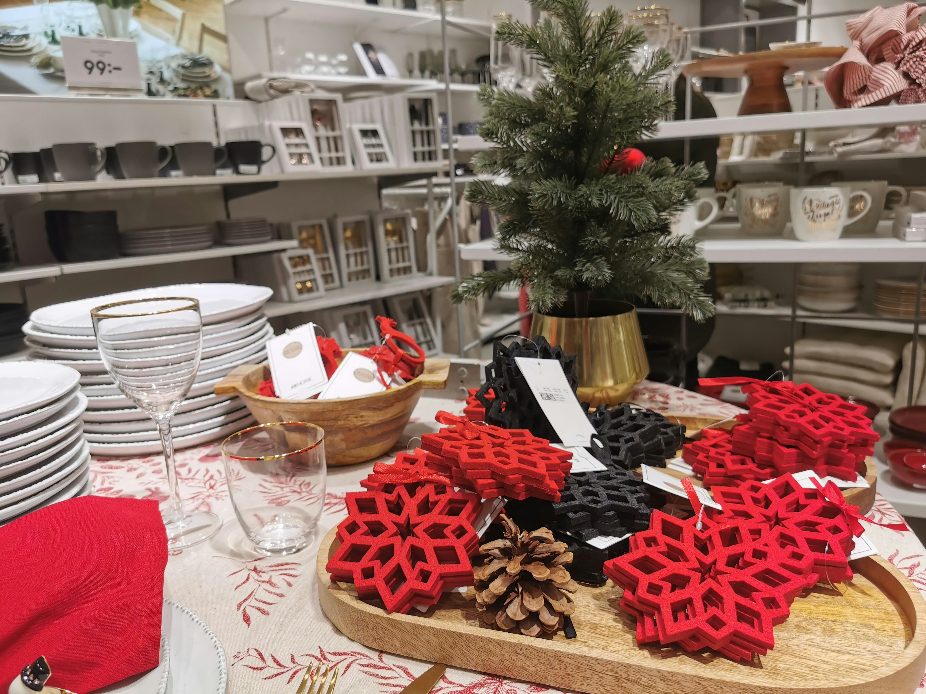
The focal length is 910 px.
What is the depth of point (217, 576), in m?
0.815
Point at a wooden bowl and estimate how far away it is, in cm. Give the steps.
Location: (341, 415)
Endpoints: (217, 394), (441, 389)
Size in the image = √((441 - 217)² + (394 - 389)²) = 224 px
Actual size ≈ 23.9 cm
Distance from the camera = focal length × actual size / size in the image = 910 × 23.9 / 224 = 97.1 cm
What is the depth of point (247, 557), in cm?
83.8
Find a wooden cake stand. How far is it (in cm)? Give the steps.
Location: (766, 74)
Endpoints: (684, 74), (842, 56)
Size in the image = √((842 - 684)² + (74 - 56)²) = 159 px
Actual size ≈ 24.5 cm
Distance from the camera = focal length × actual size / size in the image = 910 × 24.5 / 159 = 140.2 cm
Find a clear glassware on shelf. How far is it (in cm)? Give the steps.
Location: (158, 384)
Endpoints: (140, 299), (192, 545)
Size in the image = √((192 - 140)² + (545 - 299)²) = 251 px
Actual size ≈ 23.4 cm
Distance from the camera = focal length × actual size / size in the image = 910 × 23.4 / 251 = 84.8 cm
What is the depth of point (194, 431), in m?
1.077
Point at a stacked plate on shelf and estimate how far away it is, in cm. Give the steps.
Location: (200, 403)
Endpoints: (31, 359), (263, 353)
Size in the image = √((263 - 31)² + (359 - 353)²) = 232 px
Actual size ≈ 27.3 cm
Distance from the camera = focal length × actual size / size in the image = 910 × 27.3 / 232 = 107.1 cm
